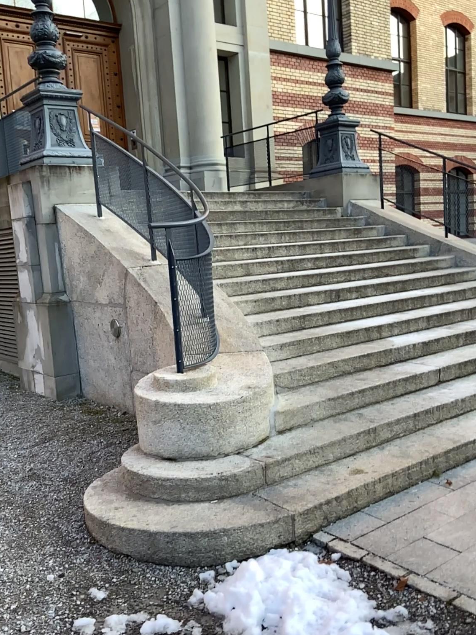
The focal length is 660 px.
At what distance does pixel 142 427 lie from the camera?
3763 mm

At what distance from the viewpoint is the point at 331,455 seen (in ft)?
13.0

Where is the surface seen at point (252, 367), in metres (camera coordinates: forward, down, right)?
(4.23, 0.32, 0.09)

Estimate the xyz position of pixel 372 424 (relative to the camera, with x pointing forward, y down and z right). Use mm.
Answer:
(4332, 700, 876)

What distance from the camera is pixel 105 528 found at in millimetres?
3335

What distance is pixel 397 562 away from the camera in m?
3.08

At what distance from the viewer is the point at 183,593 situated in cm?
291

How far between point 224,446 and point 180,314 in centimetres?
110

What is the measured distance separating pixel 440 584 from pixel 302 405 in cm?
164

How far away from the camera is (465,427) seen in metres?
4.50

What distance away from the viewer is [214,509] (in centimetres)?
336

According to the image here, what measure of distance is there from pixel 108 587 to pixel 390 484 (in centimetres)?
173

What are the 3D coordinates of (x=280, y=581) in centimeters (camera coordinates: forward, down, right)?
(287, 115, 19)

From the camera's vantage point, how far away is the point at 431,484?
12.9 feet

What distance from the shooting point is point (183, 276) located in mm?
4321
